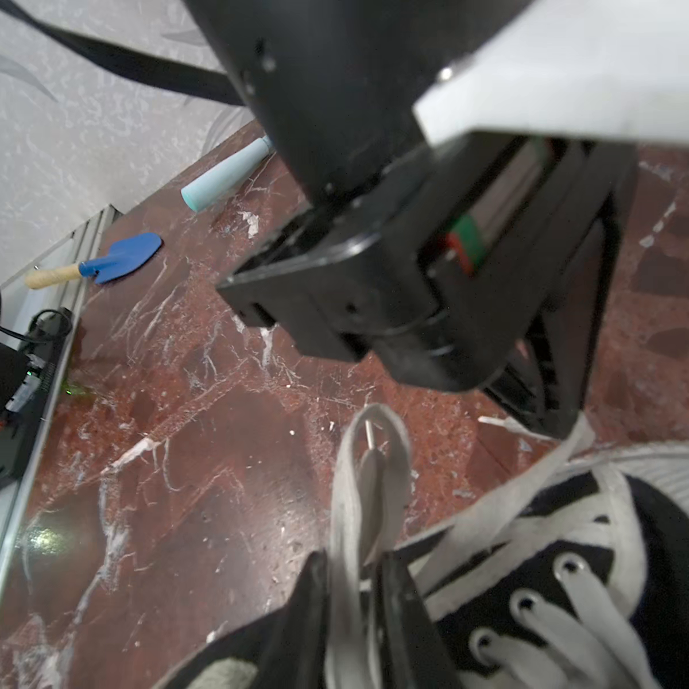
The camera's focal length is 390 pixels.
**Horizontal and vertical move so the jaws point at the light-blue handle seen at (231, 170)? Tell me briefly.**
Roughly 4.7 inches to the left and 2.3 inches up.

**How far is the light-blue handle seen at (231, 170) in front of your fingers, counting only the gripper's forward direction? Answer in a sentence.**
I'd say 15.1 inches.

